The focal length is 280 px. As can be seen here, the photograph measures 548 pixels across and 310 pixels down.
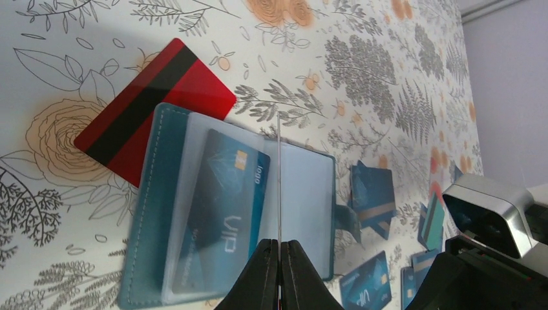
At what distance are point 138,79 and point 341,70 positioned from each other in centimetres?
20.3

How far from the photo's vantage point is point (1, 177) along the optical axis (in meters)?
0.110

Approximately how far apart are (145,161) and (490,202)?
0.626ft

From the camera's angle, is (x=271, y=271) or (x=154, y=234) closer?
(x=271, y=271)

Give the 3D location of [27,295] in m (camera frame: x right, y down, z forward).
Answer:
(-0.100, 0.057, 0.112)

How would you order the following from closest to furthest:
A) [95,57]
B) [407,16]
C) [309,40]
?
1. [95,57]
2. [309,40]
3. [407,16]

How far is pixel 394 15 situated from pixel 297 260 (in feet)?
1.406

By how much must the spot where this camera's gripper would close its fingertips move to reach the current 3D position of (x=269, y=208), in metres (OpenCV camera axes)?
(-0.006, 0.002, 0.091)

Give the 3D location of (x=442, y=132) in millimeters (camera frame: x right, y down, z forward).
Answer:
(288, -37, 476)

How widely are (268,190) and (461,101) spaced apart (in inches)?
22.84

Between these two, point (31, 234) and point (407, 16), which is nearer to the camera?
point (31, 234)

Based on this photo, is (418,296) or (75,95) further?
(418,296)

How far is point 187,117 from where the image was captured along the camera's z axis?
152 millimetres

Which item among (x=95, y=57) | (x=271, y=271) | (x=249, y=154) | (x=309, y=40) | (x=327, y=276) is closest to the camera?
(x=271, y=271)

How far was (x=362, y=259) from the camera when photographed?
0.271 m

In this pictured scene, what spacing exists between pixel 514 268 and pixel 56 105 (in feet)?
0.915

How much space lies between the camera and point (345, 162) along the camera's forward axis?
0.888ft

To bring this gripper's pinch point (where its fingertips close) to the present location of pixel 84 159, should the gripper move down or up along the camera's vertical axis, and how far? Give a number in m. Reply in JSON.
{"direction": "up", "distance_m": 0.032}

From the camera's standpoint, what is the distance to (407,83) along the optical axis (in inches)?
15.72

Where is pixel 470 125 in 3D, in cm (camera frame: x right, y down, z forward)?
(43.1, -6.3, 61.0)

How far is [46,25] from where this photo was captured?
126 mm

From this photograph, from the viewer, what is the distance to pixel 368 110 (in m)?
0.314

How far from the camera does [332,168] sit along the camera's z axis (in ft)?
0.793

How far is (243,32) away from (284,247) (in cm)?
16.9

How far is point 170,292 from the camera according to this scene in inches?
5.28

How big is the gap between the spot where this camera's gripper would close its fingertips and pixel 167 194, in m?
0.077

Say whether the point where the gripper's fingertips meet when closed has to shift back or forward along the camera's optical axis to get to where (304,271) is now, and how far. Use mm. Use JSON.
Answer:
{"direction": "back", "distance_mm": 27}
